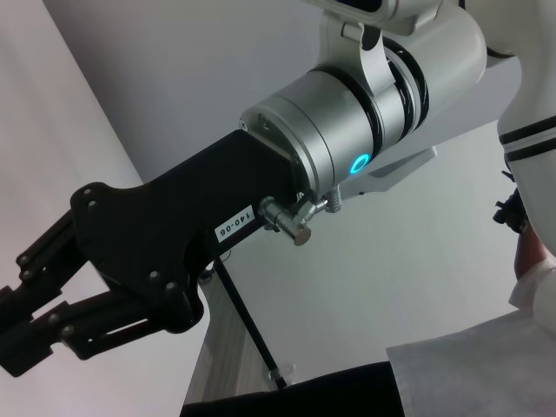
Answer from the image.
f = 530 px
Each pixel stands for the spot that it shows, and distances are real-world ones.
1. what is distance between point (153, 83) and point (55, 108)
approximately 14.5 cm
2. Please determine how far apart point (445, 148) and point (262, 321) are.
approximately 124.1 cm
3. Can you tell how far point (153, 83) is from the camera?
approximately 60.9 cm
4. Is point (89, 17) or point (262, 321) the nearer one?
point (89, 17)
5. Give me the depth of point (55, 108).
approximately 49.0 cm
6. How much deeper does point (445, 148) sit in the image than point (65, 378)?
approximately 182.1 cm
7. How far into the scene is point (421, 237), counting from the camera?
approximately 240.6 cm
8. how far point (65, 378) from point (89, 17)
approximately 39.9 cm
